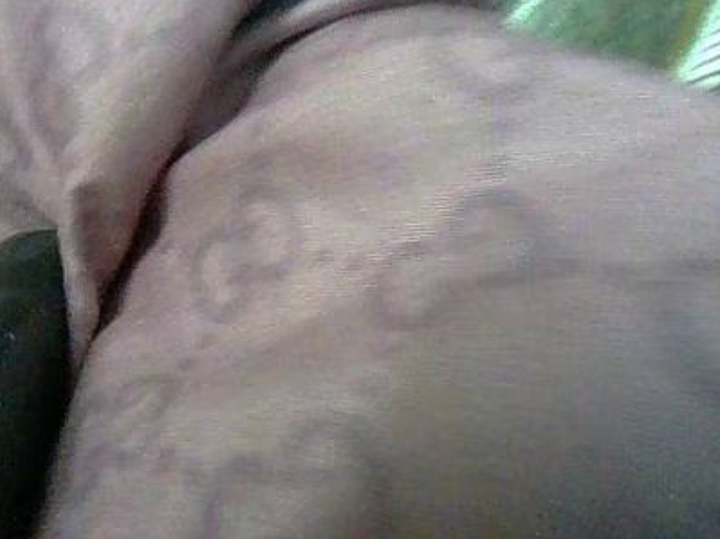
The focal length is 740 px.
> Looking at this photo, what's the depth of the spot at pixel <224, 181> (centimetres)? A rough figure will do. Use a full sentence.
The depth of the spot at pixel <224, 181> is 7 centimetres.
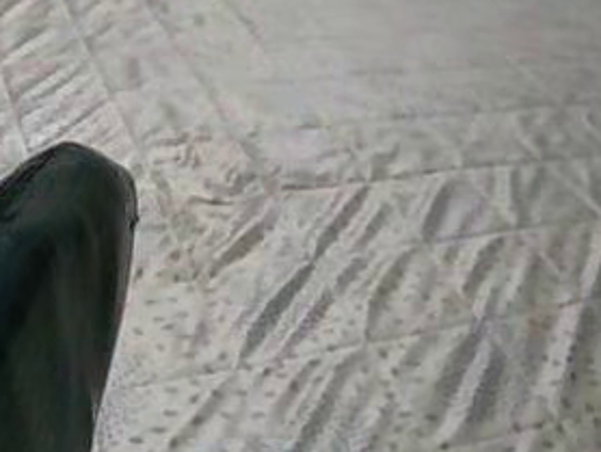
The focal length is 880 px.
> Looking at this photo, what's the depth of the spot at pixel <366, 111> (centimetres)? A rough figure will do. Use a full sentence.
The depth of the spot at pixel <366, 111> is 92 centimetres.
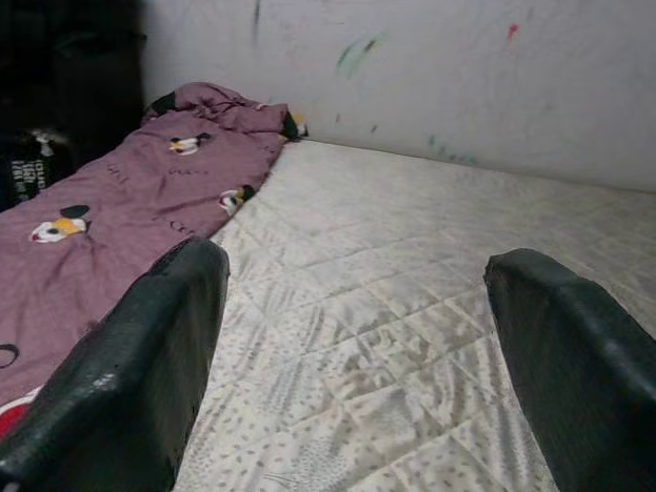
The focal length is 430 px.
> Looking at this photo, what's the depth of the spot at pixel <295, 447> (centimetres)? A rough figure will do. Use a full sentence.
The depth of the spot at pixel <295, 447> is 50 centimetres.
